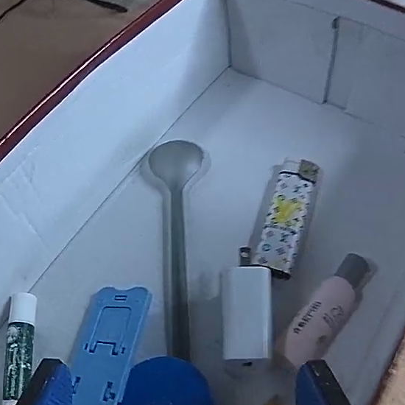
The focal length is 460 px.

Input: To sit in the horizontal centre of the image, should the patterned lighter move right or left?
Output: Left
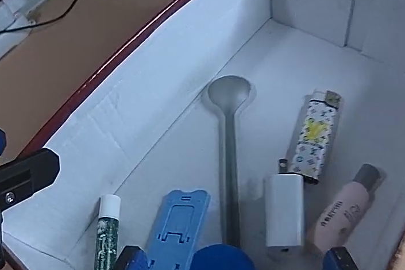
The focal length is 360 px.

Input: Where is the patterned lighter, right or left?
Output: Right
